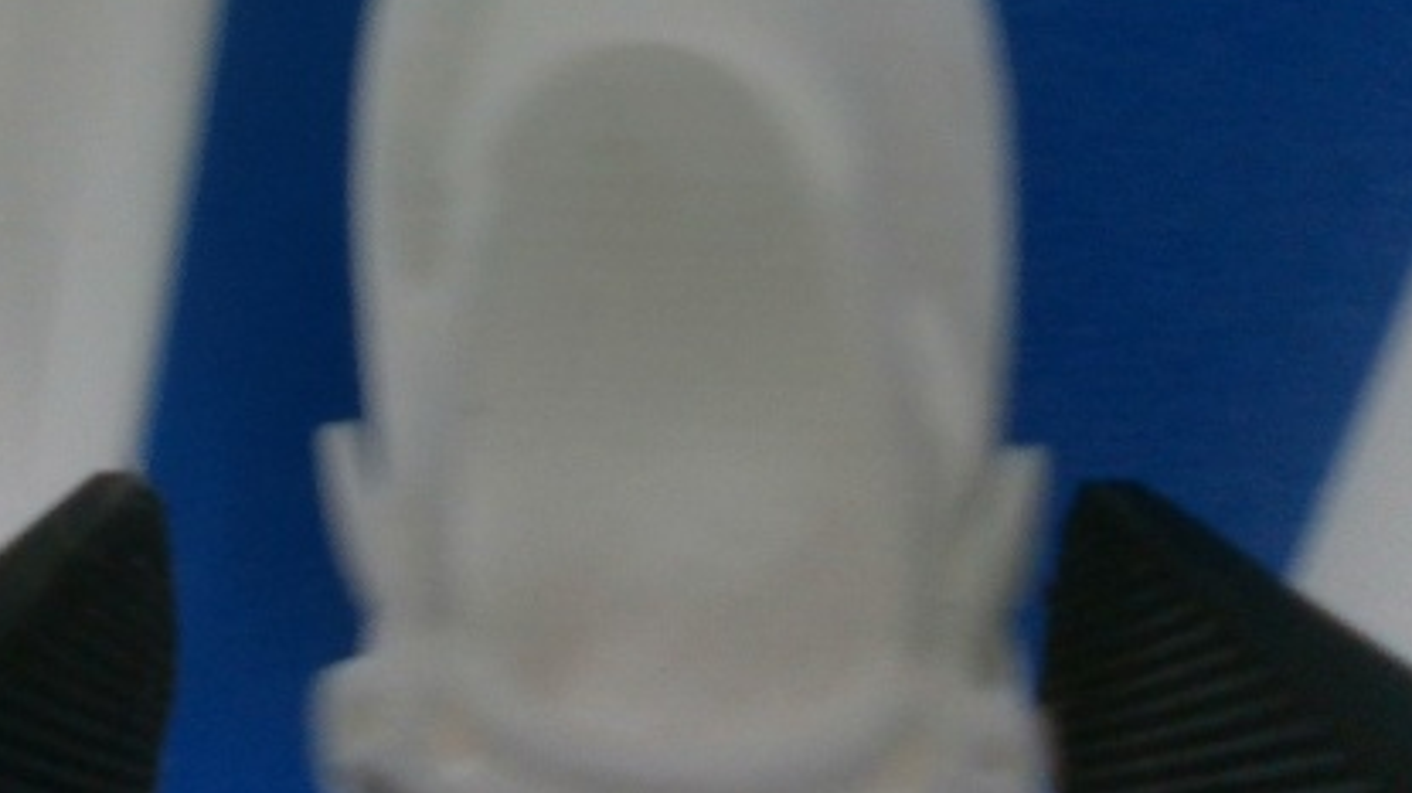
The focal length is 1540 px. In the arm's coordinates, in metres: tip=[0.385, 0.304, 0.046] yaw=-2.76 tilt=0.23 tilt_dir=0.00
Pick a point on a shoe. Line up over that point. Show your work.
Shoe: at (671, 222)
Where the gripper would land: (634, 499)
Gap right in the picture ≈ 0.001 m
Gap up in the picture ≈ 0.024 m
Picture right, in the arm's axes = (cos(yaw), sin(yaw)) = (cos(-2.76), sin(-2.76)) = (-0.928, -0.372)
Picture up, in the arm's axes = (-sin(yaw), cos(yaw)) = (0.372, -0.928)
Move = gap right × picture right + gap up × picture up = 0.001 × (-0.928, -0.372) + 0.024 × (0.372, -0.928) = (0.008, -0.023) m
New position = tip + move = (0.385, 0.304) + (0.008, -0.023) = (0.393, 0.281) m
Length of the move = √(0.008² + (-0.023)²) = 0.024 m
Lined up to begin with (within 0.02 m)? 0.024 ≥ 0.02, so no
